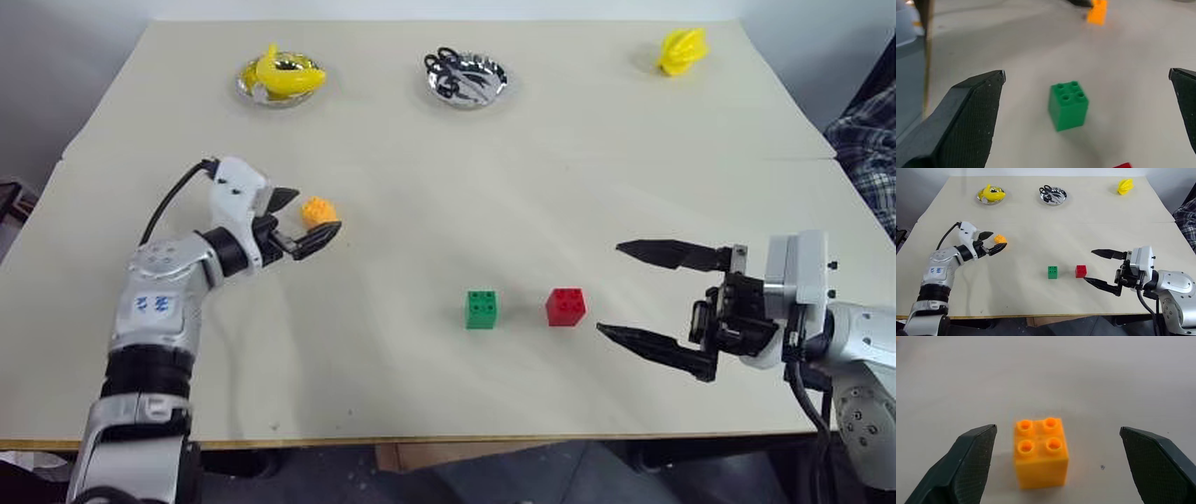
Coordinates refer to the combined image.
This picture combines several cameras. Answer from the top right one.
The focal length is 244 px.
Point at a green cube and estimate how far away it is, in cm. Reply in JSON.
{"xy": [1068, 105], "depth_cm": 23.1}
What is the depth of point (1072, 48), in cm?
36.7
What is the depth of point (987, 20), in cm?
39.0
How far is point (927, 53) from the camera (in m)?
0.311
